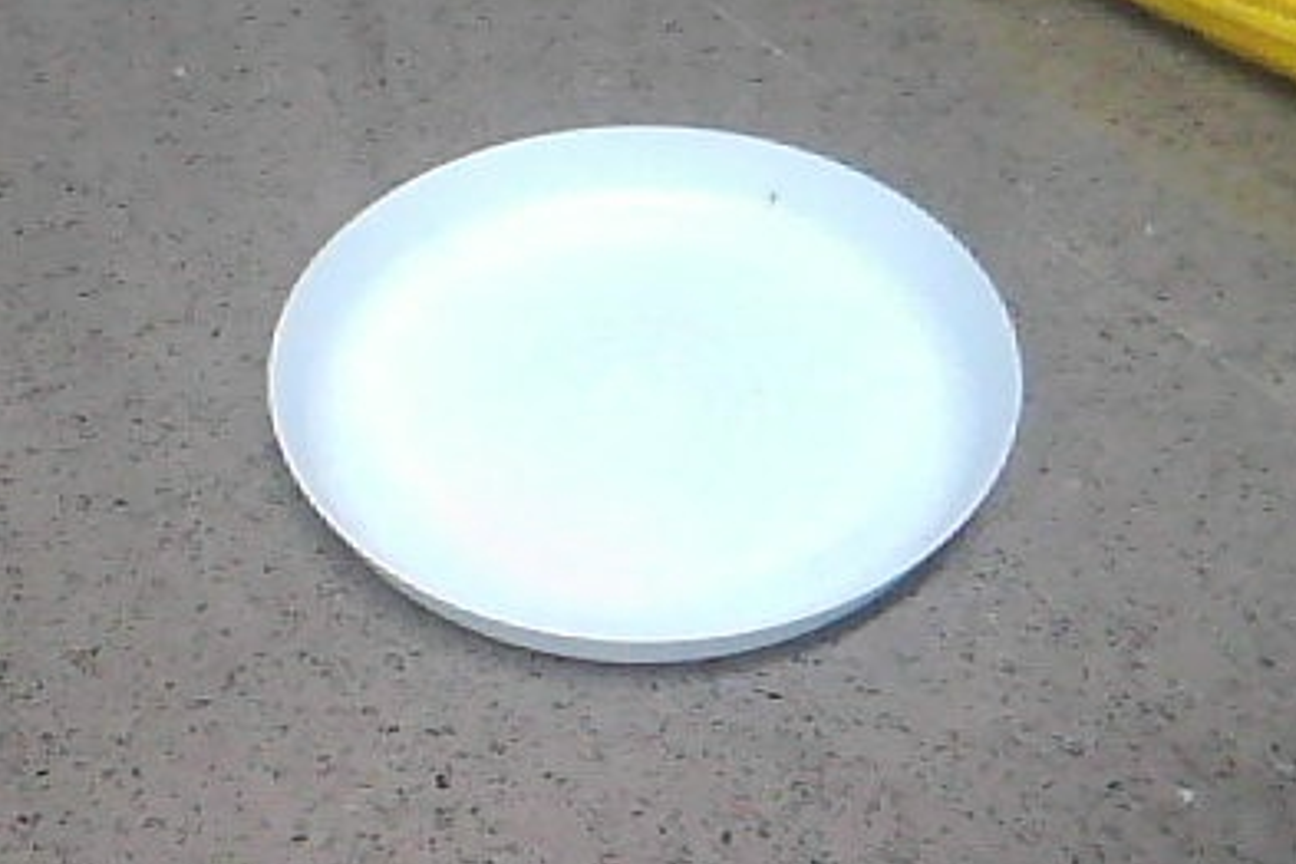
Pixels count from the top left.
The plate is approximately 18 centimetres in width.
The plate sits 42 centimetres from the camera.
